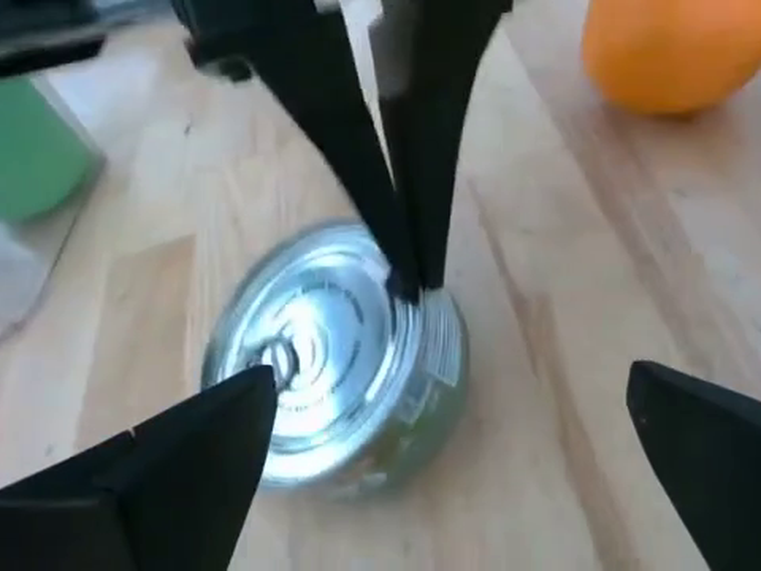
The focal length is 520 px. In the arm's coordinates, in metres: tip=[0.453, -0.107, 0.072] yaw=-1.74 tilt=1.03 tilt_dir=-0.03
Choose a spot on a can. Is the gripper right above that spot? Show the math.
Can: pixel (336, 357)
Going straight down, the gripper lands at: (484, 482)
Error right in the image ≈ -0.034 m
Error up in the image ≈ 0.023 m
Image right, in the arm's axes = (cos(yaw), sin(yaw)) = (cos(-1.74), sin(-1.74)) = (-0.168, -0.986)
Image up, in the arm's axes = (-sin(yaw), cos(yaw)) = (0.986, -0.168)
Move = error right * image right + error up * image up = -0.034 * (-0.168, -0.986) + 0.023 * (0.986, -0.168) = (0.028, 0.030) m
New position = tip + move = (0.453, -0.107) + (0.028, 0.030) = (0.481, -0.077) m
Length of the move = sqrt(0.028^2 + 0.030^2) = 0.041 m
Lined up (within 0.02 m)? 0.041 >= 0.02, so no
